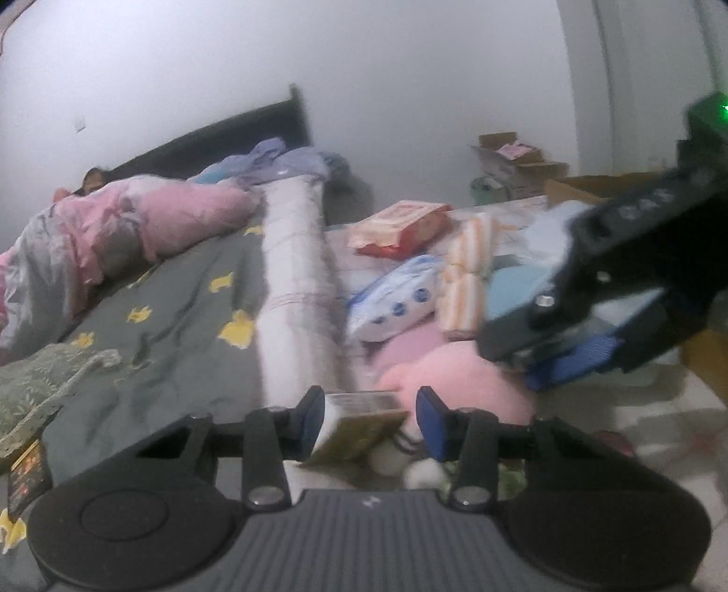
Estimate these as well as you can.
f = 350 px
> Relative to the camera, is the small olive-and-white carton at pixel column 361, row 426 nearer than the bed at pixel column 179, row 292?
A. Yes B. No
A.
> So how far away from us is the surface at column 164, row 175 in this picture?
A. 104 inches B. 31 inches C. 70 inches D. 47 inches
C.
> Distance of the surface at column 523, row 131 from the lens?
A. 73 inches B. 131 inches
A.
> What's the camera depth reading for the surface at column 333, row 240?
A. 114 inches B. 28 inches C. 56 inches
B.
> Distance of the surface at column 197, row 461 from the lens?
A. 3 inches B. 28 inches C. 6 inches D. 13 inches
A.
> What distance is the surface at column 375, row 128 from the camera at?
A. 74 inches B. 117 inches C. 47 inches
A.
